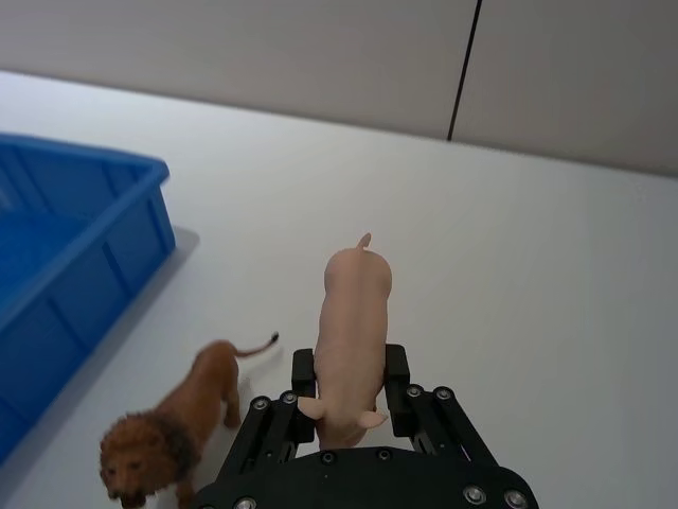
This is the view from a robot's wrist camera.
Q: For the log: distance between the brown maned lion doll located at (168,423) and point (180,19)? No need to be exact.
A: around 469 millimeters
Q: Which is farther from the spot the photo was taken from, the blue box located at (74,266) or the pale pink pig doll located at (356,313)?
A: the blue box
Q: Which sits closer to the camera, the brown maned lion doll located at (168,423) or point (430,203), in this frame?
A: the brown maned lion doll located at (168,423)
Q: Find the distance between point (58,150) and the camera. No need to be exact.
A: around 303 millimeters
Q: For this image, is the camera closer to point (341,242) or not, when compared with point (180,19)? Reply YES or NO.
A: YES
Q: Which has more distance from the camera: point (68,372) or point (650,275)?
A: point (650,275)
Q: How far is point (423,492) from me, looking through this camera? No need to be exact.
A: around 99 millimeters
